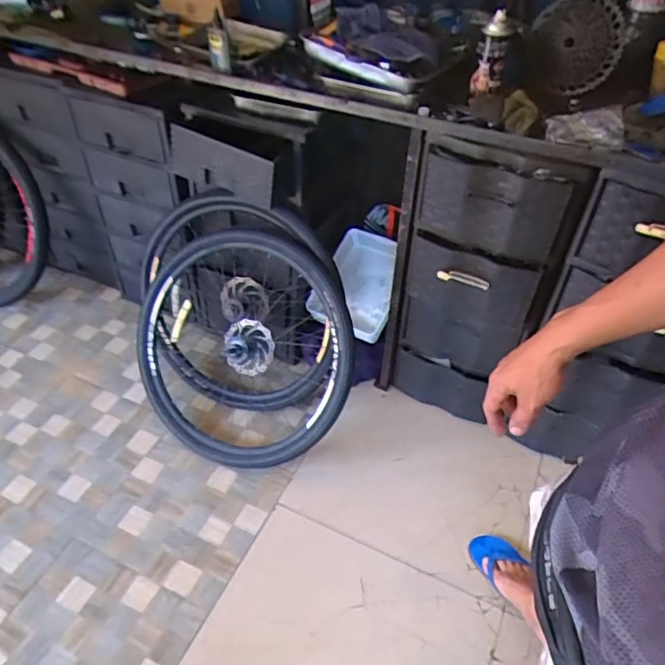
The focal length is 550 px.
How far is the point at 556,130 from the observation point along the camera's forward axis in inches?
42.18

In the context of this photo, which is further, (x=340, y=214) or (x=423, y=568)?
(x=340, y=214)

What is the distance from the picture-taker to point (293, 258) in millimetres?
1402

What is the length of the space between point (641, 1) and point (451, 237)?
0.582 meters

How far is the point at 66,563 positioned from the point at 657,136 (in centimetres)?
160.8

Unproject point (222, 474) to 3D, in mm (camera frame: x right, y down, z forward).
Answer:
(-300, 386, 1506)

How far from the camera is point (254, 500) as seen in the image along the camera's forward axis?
1.467 meters

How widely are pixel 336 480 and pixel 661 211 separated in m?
0.998

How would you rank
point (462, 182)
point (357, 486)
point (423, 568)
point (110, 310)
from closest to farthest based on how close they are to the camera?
point (462, 182) → point (423, 568) → point (357, 486) → point (110, 310)

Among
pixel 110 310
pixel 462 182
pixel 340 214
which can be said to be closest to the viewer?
pixel 462 182

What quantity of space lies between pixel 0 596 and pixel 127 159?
113.7 centimetres

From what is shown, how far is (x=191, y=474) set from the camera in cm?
151.1

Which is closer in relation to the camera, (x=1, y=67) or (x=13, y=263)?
(x=1, y=67)

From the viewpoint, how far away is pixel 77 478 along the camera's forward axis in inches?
58.21

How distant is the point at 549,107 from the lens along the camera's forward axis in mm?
1235

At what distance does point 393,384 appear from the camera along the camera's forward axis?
1.689 m

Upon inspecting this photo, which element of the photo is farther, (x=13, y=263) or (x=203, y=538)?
(x=13, y=263)

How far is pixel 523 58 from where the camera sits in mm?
1190

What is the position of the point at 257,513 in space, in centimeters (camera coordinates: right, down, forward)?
(-19.6, 47.2, 144.1)

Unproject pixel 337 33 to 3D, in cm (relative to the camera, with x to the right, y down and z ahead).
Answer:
(1.0, -60.8, 112.7)

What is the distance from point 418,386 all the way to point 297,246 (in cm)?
56.0

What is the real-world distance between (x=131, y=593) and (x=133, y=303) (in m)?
1.046

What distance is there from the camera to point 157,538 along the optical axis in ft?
4.512
